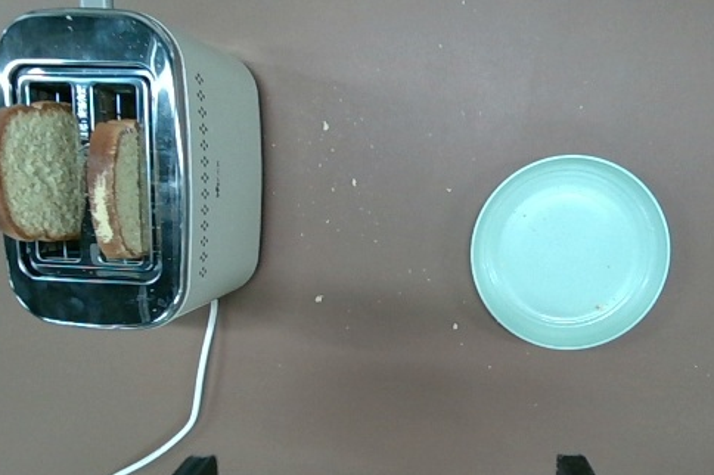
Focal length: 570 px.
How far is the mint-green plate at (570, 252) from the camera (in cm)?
57.0
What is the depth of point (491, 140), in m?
0.585
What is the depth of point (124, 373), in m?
0.654
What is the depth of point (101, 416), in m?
0.664
